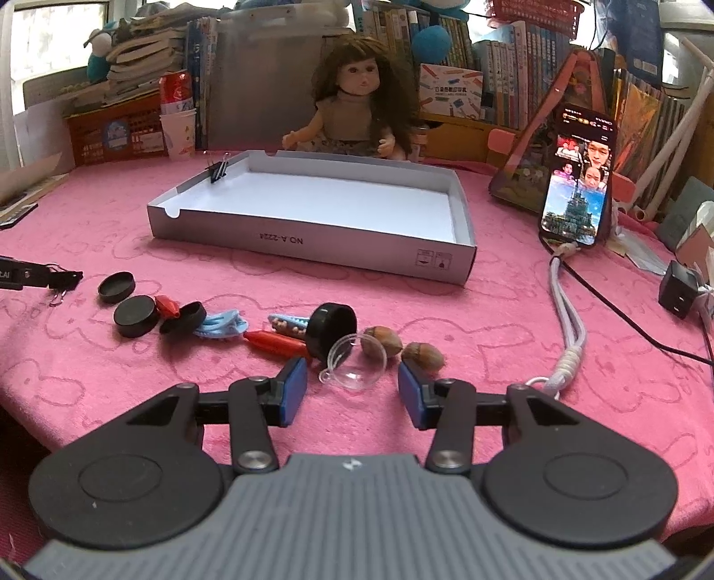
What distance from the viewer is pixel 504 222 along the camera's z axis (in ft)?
1.218

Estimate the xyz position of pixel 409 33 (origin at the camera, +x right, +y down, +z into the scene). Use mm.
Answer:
(110, -490, 507)

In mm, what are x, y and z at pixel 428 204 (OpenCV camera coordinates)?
(92, -97, 390)

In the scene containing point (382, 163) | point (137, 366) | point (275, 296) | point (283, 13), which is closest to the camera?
point (137, 366)

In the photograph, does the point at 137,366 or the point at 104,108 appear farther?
the point at 104,108

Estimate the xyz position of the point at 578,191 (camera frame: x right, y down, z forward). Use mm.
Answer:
(265, -109, 314)

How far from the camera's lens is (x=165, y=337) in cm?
19.0

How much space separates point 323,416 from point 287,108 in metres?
0.584

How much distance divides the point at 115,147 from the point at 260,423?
847 millimetres

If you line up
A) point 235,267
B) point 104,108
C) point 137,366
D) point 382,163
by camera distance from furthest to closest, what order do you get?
1. point 104,108
2. point 382,163
3. point 235,267
4. point 137,366

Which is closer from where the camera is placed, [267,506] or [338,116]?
[267,506]

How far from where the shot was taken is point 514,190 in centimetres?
40.7

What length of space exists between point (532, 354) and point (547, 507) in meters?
0.180

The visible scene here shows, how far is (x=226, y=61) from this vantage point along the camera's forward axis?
0.525 meters

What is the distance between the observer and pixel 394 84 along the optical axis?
0.463 m

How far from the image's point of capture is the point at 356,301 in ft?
0.766

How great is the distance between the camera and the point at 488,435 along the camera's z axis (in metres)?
0.146

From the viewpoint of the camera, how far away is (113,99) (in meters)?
0.520

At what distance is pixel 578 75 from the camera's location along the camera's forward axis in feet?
0.919

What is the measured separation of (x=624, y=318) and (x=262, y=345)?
30.3cm

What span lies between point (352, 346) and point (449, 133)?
0.506 meters

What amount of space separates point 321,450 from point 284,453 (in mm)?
18

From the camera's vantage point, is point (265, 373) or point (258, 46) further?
point (258, 46)
